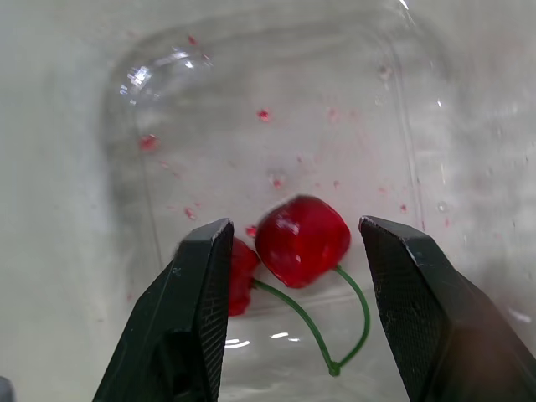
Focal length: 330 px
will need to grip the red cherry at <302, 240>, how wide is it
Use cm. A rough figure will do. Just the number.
3
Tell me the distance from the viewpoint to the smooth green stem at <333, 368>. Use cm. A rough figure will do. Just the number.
12
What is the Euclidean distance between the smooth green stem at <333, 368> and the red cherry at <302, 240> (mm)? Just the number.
49
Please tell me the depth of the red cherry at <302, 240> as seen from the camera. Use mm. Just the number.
116
